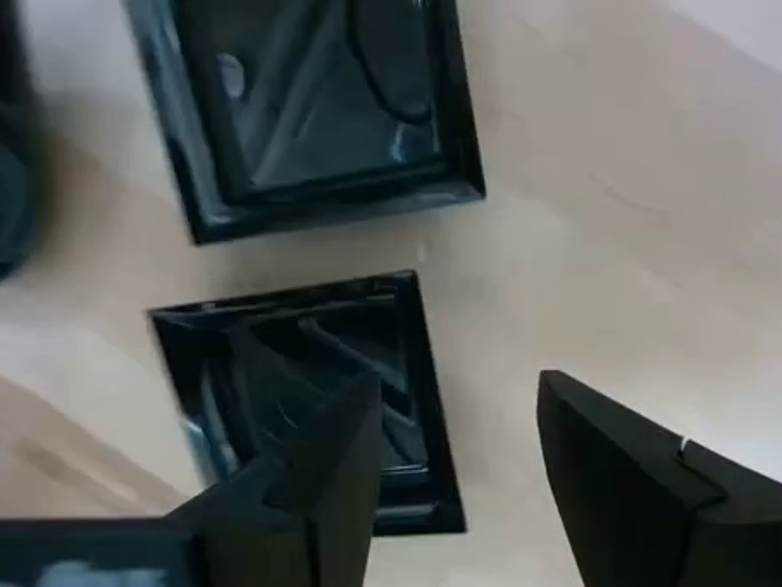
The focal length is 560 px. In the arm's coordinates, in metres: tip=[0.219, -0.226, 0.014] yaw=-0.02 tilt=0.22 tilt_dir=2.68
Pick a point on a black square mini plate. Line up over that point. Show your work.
Black square mini plate: pixel (312, 100)
Where the gripper would land: (483, 362)
Error right in the picture: about -0.035 m
Error up in the picture: about 0.056 m
Picture right, in the arm's axes = (cos(yaw), sin(yaw)) = (cos(-0.02), sin(-0.02)) = (1.000, -0.020)
Picture up, in the arm's axes = (-sin(yaw), cos(yaw)) = (0.020, 1.000)
Move = error right * picture right + error up * picture up = -0.035 * (1.000, -0.020) + 0.056 * (0.020, 1.000) = (-0.034, 0.057) m
Target = tip + move = (0.219, -0.226) + (-0.034, 0.057) = (0.185, -0.169) m
Length of the move = sqrt((-0.034)^2 + 0.057^2) = 0.066 m
Lined up before moving (within 0.02 m)? 0.066 >= 0.02, so no
